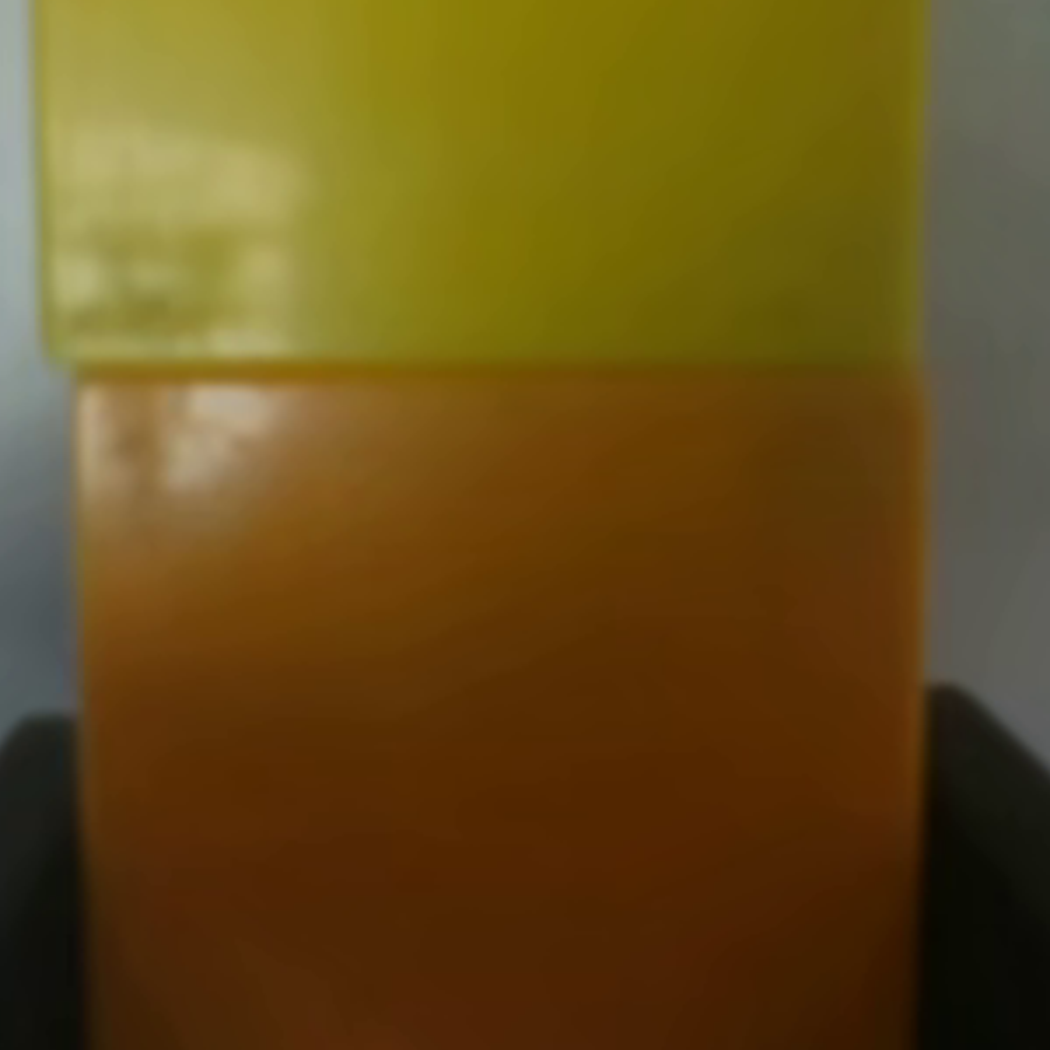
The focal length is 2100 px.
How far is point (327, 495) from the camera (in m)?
0.100
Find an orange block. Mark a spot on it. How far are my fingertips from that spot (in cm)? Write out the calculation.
Where the fingertips would meet: at (466, 827), depth ≈ 12.0 cm
Orange block: at (505, 691), depth ≈ 10.1 cm
Ahead = object depth − fingertip depth = 10.1 − 12.0 = -1.9 cm
Right of the fingertips ≈ 0.1 cm
Down from the fingertips ≈ -1.1 cm
Total distance = √(ahead² + right² + down²) = √((-1.9)² + 0.1² + (-1.1)²) = 2.2 cm
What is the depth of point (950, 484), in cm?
12.9
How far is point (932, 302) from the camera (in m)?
0.127
